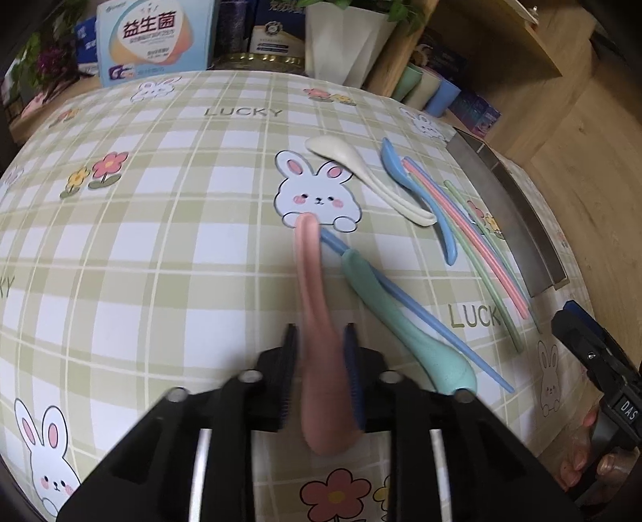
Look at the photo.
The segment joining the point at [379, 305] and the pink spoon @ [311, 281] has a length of 47 mm.
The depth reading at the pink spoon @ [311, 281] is 150 mm.
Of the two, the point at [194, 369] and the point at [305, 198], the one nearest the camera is the point at [194, 369].
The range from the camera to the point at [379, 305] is 156 mm.
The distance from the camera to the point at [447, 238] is 197 mm.
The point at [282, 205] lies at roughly 182 mm from the camera.
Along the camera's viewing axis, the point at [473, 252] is 215 mm out.
